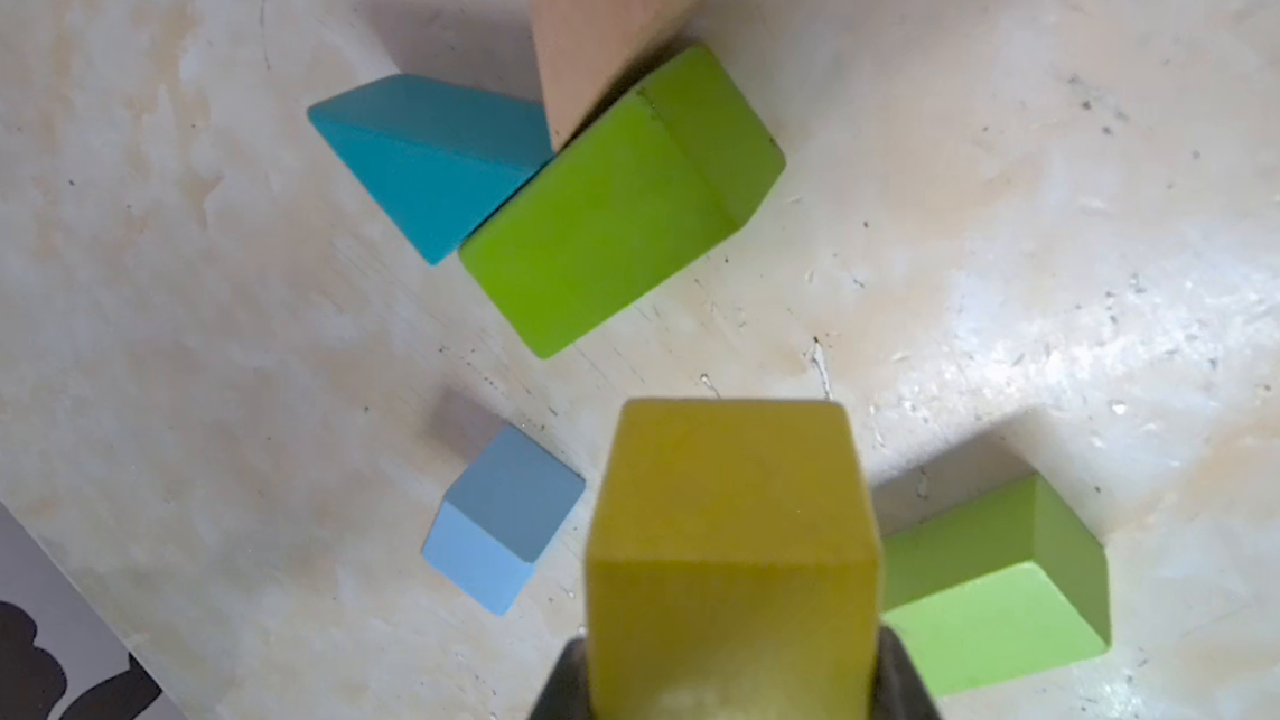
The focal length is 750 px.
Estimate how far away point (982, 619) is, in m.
0.15
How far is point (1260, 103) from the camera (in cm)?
12.1
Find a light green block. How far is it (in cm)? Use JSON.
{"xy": [660, 181], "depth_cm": 13.3}
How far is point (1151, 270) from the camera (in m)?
0.14
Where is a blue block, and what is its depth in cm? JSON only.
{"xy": [436, 145], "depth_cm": 15.1}
